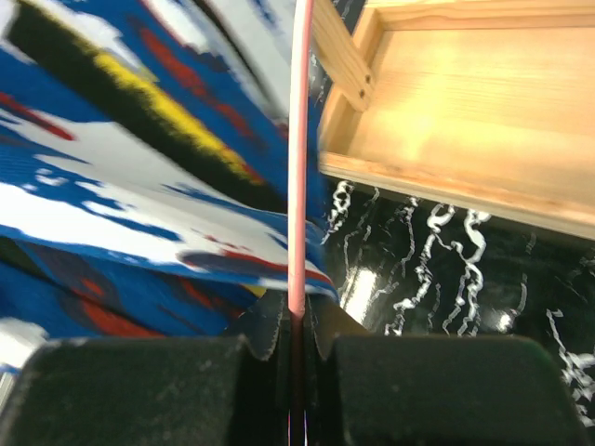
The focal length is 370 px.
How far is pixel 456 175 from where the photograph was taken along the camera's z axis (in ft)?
1.36

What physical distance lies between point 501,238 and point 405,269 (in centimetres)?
10.6

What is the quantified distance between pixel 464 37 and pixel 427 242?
0.26 metres

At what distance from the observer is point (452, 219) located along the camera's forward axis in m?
0.41

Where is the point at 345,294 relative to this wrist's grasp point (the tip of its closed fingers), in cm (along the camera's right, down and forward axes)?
(5.7, 6.4, 30.5)

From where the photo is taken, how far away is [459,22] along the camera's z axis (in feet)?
1.45

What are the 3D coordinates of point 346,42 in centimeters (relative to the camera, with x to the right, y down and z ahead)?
(5.2, -21.3, 41.7)

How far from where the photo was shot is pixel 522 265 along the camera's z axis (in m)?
0.37

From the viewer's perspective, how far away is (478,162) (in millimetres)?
406

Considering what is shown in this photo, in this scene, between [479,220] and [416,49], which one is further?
[416,49]

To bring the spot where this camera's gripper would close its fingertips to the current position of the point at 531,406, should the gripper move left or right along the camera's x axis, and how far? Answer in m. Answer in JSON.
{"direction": "right", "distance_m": 0.021}

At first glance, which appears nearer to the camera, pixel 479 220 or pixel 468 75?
pixel 479 220

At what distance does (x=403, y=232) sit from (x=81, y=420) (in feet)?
1.41

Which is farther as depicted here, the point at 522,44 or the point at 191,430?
the point at 522,44

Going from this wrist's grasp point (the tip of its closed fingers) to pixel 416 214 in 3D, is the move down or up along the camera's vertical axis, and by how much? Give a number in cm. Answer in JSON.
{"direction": "up", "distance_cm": 3.5}

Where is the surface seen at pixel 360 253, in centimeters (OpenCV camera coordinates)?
(7.4, 3.3, 45.7)

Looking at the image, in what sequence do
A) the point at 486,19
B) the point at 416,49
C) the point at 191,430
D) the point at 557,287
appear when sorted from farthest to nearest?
the point at 416,49 > the point at 486,19 > the point at 557,287 > the point at 191,430

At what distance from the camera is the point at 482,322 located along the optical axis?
372 millimetres

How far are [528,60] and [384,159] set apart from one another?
189 millimetres

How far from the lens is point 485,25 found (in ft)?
1.41

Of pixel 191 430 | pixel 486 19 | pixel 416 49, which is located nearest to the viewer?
pixel 191 430

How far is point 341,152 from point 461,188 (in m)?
0.18

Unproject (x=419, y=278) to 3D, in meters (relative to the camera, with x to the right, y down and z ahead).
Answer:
(0.135, 0.058, 0.414)

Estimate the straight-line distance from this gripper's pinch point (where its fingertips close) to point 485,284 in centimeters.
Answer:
30.4

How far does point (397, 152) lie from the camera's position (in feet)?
1.50

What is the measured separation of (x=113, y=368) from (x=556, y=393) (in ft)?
0.13

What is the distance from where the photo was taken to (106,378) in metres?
0.03
